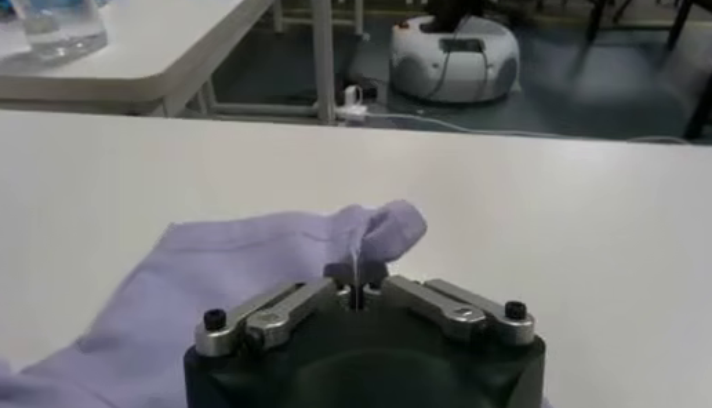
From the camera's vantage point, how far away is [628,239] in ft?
0.782

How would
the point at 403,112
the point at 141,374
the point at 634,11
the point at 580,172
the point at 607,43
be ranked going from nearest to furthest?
the point at 141,374 < the point at 580,172 < the point at 403,112 < the point at 607,43 < the point at 634,11

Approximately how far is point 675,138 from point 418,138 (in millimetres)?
1952

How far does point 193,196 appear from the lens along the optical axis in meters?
0.272

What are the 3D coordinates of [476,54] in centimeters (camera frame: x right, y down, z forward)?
(49.6, -61.5, 185.8)

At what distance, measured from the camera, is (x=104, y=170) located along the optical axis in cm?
29.6

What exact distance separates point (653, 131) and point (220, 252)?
2.099m

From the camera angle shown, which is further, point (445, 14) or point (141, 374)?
point (445, 14)

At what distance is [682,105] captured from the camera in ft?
6.650

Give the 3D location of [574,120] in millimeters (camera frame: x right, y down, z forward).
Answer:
(940, -358, 1932)

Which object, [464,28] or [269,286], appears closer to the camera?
[269,286]

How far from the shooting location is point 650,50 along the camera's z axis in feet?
8.285

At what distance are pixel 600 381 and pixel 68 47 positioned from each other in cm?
51.2

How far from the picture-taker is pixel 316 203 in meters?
0.265

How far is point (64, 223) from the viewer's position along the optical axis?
0.839ft

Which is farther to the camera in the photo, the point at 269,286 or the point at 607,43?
the point at 607,43

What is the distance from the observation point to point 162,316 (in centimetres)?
20.5

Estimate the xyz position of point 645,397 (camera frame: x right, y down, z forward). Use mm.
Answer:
(110, 74, 171)

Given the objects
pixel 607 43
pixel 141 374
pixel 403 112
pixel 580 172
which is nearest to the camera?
pixel 141 374

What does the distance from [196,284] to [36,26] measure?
1.213ft

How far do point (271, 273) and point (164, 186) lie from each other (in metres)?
0.098

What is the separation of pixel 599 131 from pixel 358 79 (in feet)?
3.629

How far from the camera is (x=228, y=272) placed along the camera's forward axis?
0.738 feet
